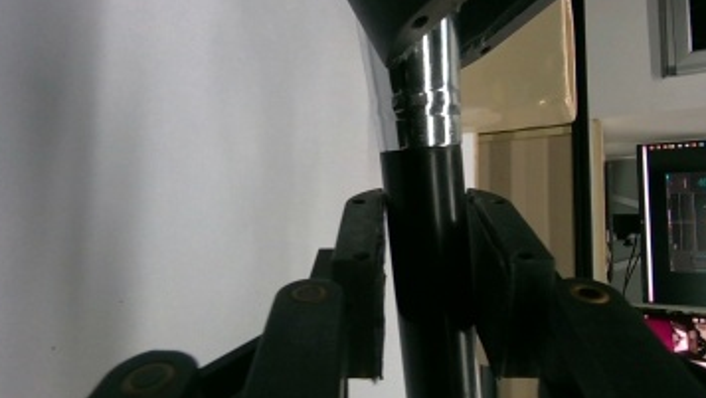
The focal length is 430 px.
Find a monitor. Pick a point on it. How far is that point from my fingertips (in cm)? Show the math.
Where the fingertips would meet: at (422, 225), depth ≈ 11.2 cm
Monitor: at (697, 175), depth ≈ 157.7 cm
Forward = object depth - fingertip depth = 157.7 - 11.2 = 146.5 cm
Right of the fingertips ≈ 113.1 cm
Down from the fingertips ≈ -9.7 cm
Distance = sqrt(forward^2 + right^2 + down^2) = sqrt(146.5^2 + 113.1^2 + (-9.7)^2) = 185.3 cm
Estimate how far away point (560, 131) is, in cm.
143.5
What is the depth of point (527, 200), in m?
1.470
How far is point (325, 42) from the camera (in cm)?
22.9
